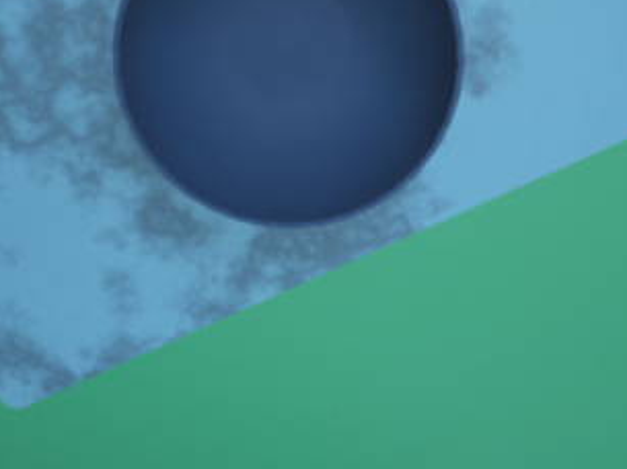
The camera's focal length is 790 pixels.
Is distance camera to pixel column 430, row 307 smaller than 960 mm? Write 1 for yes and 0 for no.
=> 1
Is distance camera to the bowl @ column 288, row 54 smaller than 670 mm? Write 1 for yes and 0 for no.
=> 1
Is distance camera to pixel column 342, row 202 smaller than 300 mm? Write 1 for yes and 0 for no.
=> 0
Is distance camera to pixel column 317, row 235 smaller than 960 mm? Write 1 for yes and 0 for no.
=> 1
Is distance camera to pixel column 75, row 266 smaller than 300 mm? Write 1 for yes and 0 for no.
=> 0
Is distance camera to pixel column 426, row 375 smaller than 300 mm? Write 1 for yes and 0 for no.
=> 0
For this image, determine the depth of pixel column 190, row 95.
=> ~425 mm
